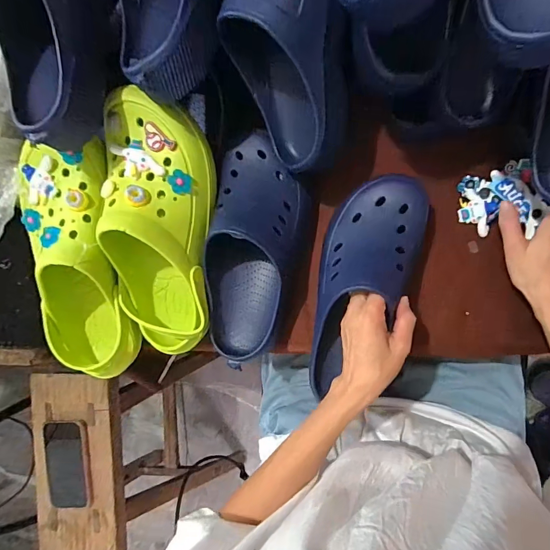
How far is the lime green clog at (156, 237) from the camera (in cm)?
42.8
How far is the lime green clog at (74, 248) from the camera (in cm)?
44.4
